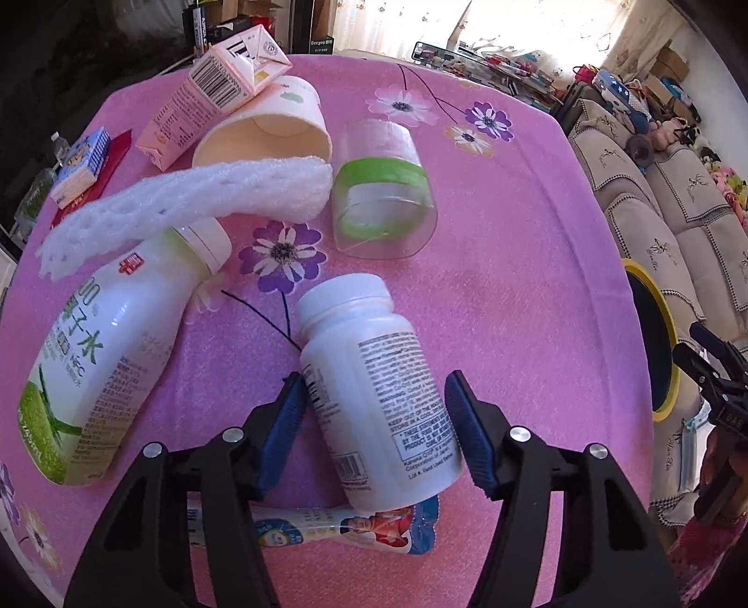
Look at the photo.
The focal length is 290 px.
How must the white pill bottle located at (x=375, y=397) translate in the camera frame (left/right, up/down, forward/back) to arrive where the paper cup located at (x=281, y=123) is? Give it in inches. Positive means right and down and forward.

-1.7, -4.6, 0.9

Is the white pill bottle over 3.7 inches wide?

No

